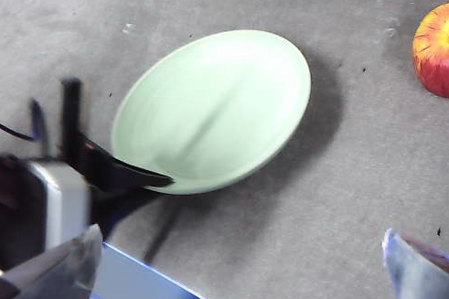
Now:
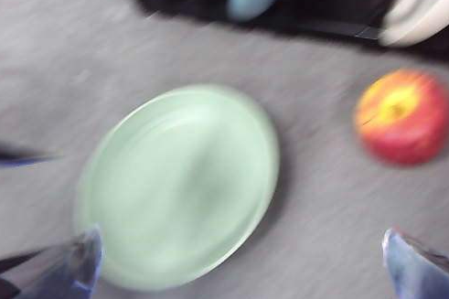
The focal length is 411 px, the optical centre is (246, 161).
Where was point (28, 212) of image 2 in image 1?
hidden
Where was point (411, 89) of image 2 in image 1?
out of view
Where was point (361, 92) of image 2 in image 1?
[415, 25]
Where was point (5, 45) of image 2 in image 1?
[53, 0]
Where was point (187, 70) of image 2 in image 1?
[233, 16]
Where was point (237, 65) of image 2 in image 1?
[283, 8]
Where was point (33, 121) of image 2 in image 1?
[83, 70]
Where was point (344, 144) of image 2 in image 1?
[395, 81]
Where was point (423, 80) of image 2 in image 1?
out of view
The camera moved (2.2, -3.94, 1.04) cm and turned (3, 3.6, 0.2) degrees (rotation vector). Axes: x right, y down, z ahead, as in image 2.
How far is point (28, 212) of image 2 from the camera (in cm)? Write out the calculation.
In image 1: hidden, so can't triangulate
Estimated depth ~ 46.2 cm
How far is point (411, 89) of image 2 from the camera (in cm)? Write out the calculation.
In image 1: out of view, so can't triangulate
Estimated depth ~ 31.5 cm
